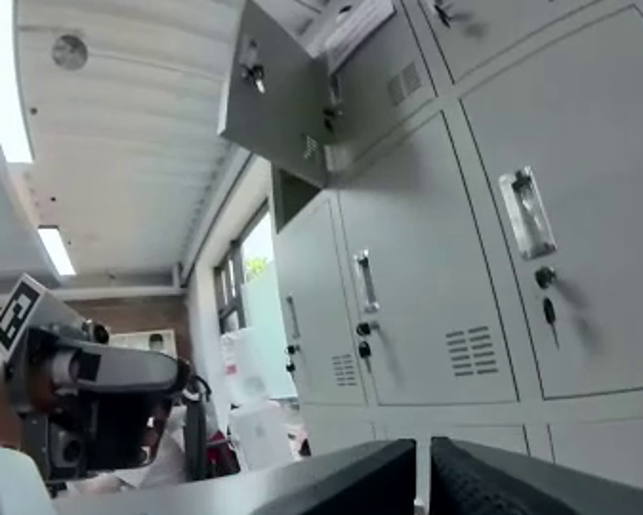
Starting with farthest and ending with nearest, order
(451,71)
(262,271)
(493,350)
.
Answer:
(262,271)
(451,71)
(493,350)

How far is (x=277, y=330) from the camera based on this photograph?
2685 mm

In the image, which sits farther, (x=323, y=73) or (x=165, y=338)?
(x=165, y=338)

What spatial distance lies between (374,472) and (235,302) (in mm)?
3794

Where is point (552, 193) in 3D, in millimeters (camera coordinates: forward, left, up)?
(247, -241, 80)

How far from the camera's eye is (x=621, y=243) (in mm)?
181

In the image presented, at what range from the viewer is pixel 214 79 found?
75.80 inches

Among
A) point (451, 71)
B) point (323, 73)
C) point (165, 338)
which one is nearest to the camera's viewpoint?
point (451, 71)

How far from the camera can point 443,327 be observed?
35.7 cm

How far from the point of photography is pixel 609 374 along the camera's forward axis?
0.569 ft

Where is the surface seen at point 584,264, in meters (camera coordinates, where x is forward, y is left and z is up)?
(0.211, -0.258, 0.002)

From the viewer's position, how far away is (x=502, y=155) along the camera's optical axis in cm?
30.1

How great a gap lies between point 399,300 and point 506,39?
0.415 metres

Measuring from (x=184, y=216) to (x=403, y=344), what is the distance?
3.642 m

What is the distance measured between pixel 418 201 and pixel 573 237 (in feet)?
0.744

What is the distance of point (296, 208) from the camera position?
89.7 cm

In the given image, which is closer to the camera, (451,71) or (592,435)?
(592,435)

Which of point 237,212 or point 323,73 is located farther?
point 237,212

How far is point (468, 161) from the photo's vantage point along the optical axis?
34.3 cm

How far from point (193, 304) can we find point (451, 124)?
455.7cm

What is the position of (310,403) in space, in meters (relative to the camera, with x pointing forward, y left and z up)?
(0.666, 0.043, -0.348)

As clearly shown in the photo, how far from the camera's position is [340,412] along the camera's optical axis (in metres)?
0.557

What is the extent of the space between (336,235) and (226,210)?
2.644 m
